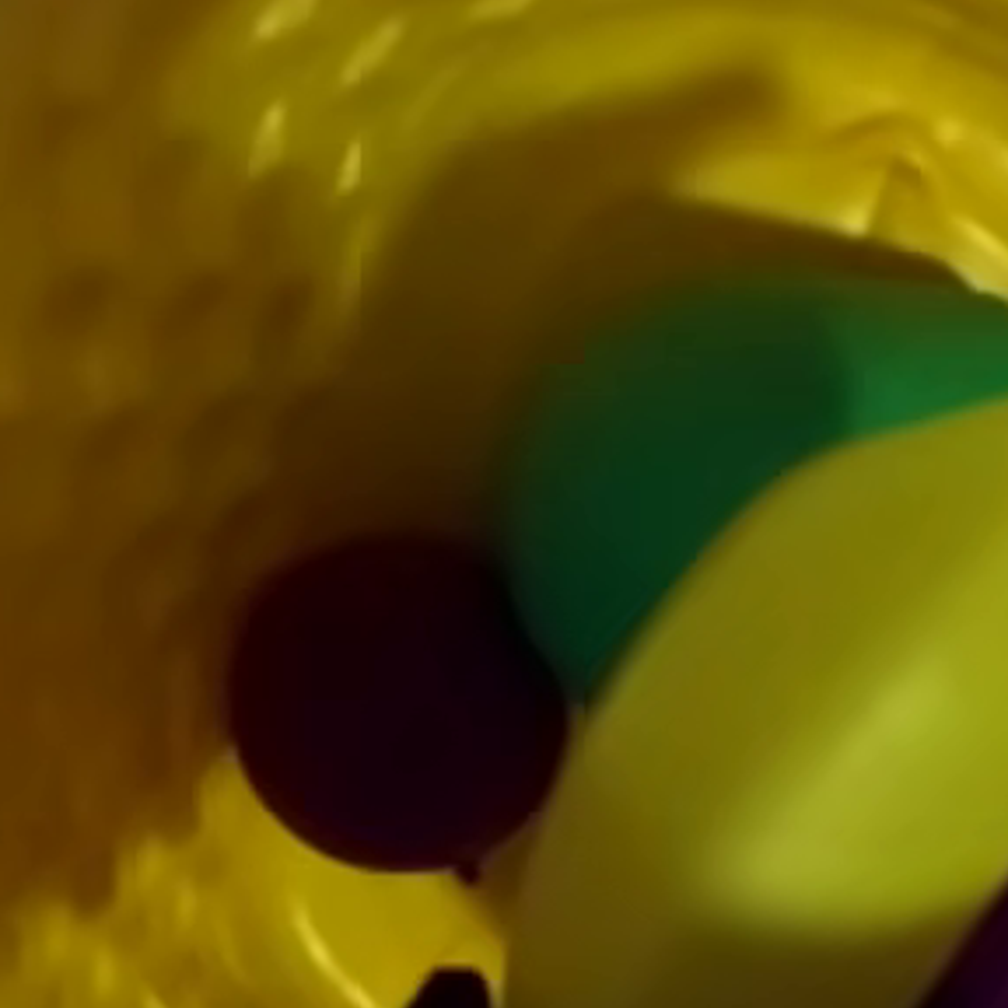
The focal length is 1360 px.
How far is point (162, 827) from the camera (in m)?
0.182
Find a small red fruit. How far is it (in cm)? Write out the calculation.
Pixel: (390, 701)
Edge pixels: (305, 554), (476, 867)
Apparent size = sqrt((476 - 305)^2 + (867 - 554)^2) = 357 px
Physical size ≈ 5.0 cm
Distance from the camera = focal length * physical size / apparent size = 1360 * 5.0 / 357 = 19.0 cm
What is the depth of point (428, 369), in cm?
18.9
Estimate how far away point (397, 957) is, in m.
0.209
